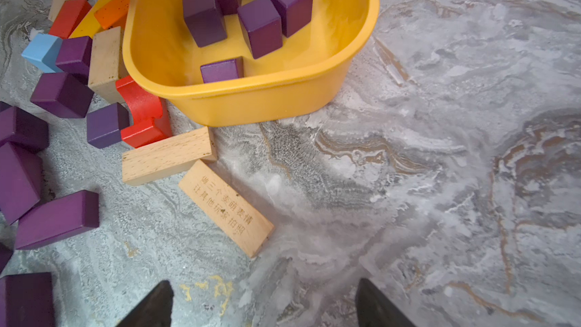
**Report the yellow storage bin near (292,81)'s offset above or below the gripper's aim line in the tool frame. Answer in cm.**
6.9cm up

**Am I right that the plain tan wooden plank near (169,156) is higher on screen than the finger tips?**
yes

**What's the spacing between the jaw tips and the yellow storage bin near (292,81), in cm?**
9.9cm

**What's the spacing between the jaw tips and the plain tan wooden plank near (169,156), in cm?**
12.4cm

